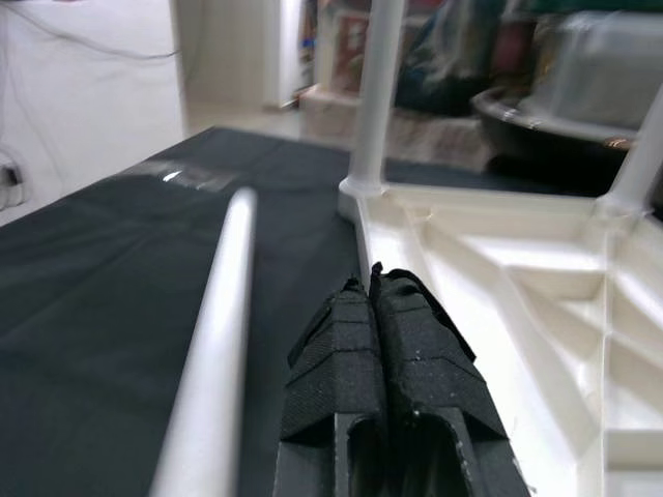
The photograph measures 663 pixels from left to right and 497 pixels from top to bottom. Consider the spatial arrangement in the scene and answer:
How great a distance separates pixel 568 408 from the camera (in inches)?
9.68

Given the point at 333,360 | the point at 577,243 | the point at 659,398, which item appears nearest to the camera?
the point at 333,360

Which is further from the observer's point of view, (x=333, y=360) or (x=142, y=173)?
(x=142, y=173)

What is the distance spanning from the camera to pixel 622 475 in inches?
8.43

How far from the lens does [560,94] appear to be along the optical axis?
23.52 inches

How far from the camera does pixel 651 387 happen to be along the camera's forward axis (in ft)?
0.865

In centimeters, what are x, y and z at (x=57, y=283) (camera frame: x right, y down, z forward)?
(-22.3, 3.4, 34.1)

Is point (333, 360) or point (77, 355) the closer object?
point (333, 360)

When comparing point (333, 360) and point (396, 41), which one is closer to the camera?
point (333, 360)

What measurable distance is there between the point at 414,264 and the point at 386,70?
0.626 ft

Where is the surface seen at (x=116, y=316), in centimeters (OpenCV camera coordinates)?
(-16.1, 5.6, 31.4)

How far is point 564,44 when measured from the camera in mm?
585

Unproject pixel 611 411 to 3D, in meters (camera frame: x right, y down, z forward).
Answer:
(0.165, 0.100, 0.245)

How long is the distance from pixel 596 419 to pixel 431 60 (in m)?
0.872

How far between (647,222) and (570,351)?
10.44 inches

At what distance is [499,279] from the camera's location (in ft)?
1.137

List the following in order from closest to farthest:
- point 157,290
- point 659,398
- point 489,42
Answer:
point 659,398, point 157,290, point 489,42

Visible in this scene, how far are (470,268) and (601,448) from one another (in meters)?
0.170

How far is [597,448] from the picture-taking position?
0.225 m

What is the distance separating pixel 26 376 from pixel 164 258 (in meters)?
0.146

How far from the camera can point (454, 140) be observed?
0.992 metres

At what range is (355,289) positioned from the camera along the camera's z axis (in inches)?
3.55

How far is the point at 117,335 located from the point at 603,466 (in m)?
0.306
